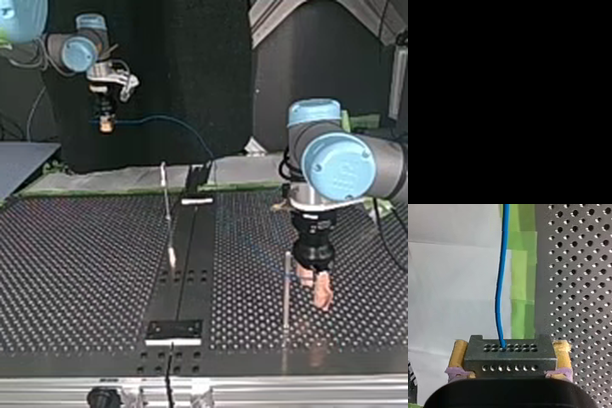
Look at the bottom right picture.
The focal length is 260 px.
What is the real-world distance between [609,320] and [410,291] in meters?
0.361

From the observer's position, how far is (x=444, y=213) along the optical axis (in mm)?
396

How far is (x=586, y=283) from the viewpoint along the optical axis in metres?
0.381

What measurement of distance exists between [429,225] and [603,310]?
0.990ft

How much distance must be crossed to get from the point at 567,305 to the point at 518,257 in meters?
0.107

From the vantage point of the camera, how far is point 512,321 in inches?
17.40

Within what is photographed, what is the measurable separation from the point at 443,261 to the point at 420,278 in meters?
0.068

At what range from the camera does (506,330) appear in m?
0.456

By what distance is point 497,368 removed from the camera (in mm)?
115

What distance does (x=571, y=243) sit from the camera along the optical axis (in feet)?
1.176

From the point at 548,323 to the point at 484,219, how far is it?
0.192 metres

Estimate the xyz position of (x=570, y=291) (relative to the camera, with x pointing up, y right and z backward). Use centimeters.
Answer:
(2.1, 9.2, -38.9)

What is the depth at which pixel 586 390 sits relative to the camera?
46.4cm

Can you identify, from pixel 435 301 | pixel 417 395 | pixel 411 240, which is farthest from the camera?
pixel 417 395

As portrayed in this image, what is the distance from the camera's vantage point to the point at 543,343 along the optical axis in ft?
0.403

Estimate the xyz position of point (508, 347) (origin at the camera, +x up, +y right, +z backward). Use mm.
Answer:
(-20, -1, -122)

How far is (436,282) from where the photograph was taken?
0.465 m

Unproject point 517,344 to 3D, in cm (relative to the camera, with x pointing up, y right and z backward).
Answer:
(-1.9, 0.3, -12.3)

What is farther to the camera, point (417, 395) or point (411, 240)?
point (417, 395)

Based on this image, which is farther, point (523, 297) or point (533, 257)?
point (523, 297)

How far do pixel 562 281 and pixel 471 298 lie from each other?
0.164m

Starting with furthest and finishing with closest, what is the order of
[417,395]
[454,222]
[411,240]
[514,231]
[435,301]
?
[417,395]
[435,301]
[411,240]
[454,222]
[514,231]
